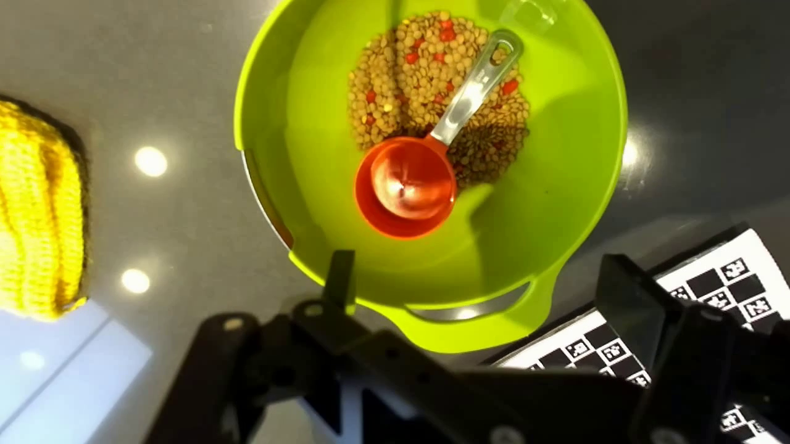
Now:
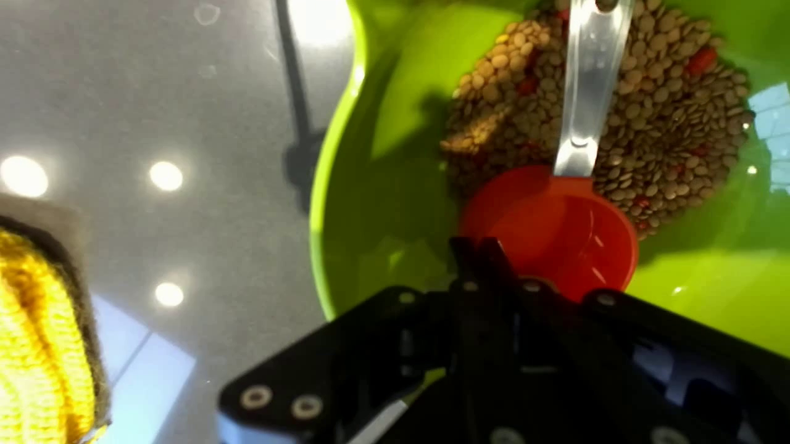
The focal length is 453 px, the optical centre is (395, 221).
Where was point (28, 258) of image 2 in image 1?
[58, 142]
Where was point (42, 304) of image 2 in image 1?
[59, 183]
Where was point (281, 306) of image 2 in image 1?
[235, 208]
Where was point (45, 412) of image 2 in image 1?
[43, 272]
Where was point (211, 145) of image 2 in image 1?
[201, 79]
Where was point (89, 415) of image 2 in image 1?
[74, 284]
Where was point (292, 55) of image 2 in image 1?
hidden
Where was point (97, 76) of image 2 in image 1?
[130, 21]
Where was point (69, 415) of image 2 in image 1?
[60, 280]
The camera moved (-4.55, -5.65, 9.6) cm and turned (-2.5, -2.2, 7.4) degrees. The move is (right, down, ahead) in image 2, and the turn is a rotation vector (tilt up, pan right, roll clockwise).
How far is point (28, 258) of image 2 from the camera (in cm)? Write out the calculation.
Match in image 1: (58, 142)
Lens distortion: small
Without the rotation = (58, 142) rotated by (2.5, 2.2, -7.4) degrees = (74, 166)
Parallax in y = 166 - 258 = -92 px
Pixels from centre = 166 - 221 = -55 px
Depth = (focal length × move down - pixels from centre × move ahead) / parallax = (453 × (-5.65) - (-55) × 9.6) / (-92) = (-2559.45 - (-528)) / (-92) = -2031.45 / (-92) = 22.1 cm
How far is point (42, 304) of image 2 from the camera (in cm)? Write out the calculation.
Match in image 1: (59, 183)
Lens distortion: small
Without the rotation = (59, 183) rotated by (2.5, 2.2, -7.4) degrees = (81, 206)
Parallax in y = 206 - 304 = -98 px
Pixels from centre = 206 - 221 = -15 px
Depth = (focal length × move down - pixels from centre × move ahead) / parallax = (453 × (-5.65) - (-15) × 9.6) / (-98) = (-2559.45 - (-144)) / (-98) = -2415.45 / (-98) = 24.6 cm
